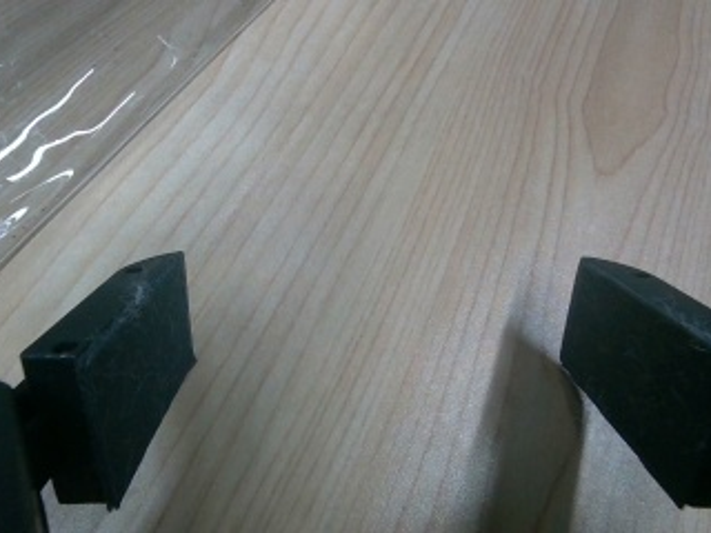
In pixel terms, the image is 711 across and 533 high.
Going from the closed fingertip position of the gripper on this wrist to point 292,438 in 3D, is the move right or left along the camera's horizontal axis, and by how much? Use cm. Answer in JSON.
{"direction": "left", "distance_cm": 1.7}

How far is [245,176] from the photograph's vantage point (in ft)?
0.397

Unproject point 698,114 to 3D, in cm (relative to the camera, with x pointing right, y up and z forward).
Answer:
(9.9, 4.4, 14.2)

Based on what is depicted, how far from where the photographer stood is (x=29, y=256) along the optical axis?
0.106m

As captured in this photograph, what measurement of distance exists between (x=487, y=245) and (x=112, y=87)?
0.111 meters

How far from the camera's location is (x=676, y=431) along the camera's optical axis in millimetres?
67

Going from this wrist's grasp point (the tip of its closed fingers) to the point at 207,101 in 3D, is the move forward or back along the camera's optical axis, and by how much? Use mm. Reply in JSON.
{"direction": "forward", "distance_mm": 19}

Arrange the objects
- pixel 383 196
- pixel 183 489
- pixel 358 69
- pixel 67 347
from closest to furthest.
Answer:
pixel 67 347, pixel 183 489, pixel 383 196, pixel 358 69

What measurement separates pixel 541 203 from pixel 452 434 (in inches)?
2.47

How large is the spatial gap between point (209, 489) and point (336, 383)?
0.031 meters

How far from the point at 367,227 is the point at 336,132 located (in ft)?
0.102

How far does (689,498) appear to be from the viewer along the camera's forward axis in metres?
0.065

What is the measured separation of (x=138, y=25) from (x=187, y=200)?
0.070 m

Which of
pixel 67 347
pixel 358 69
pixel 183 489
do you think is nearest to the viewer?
pixel 67 347

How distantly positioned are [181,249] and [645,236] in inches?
4.43

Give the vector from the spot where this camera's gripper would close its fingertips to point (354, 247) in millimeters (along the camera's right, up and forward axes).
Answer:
(-5, 11, 1)

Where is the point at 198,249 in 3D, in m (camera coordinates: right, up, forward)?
(-0.037, 0.004, 0.111)

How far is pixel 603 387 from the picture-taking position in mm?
83

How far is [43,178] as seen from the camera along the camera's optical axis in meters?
0.116

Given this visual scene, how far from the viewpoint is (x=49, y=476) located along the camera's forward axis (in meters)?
0.062

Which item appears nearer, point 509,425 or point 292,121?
point 509,425

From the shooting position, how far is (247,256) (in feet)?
0.364

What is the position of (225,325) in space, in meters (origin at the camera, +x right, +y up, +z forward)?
(-0.028, -0.013, 0.103)

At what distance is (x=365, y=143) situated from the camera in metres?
0.129

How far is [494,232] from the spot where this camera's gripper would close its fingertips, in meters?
0.033

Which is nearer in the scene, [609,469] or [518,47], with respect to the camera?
[609,469]
